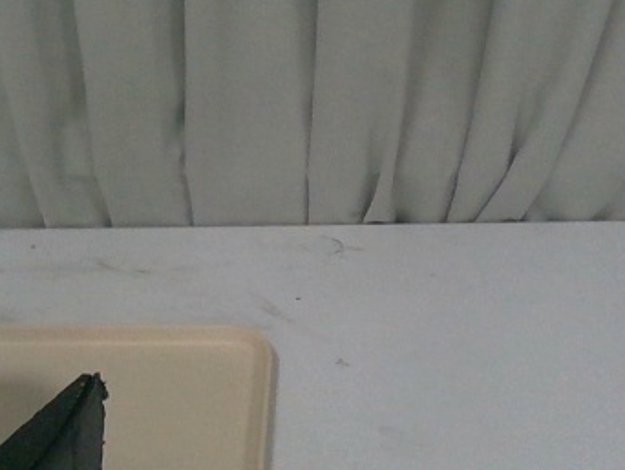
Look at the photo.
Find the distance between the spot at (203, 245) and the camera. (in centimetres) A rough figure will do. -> I'd estimate 62 centimetres.
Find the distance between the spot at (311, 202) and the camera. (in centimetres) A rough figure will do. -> About 63 centimetres from the camera.
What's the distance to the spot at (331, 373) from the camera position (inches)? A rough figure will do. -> 19 inches from the camera.
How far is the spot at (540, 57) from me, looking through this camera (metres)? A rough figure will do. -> 0.53 metres or so.
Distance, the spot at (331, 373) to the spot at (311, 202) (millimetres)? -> Estimated: 185 millimetres.
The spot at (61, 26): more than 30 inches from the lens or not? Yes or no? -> no
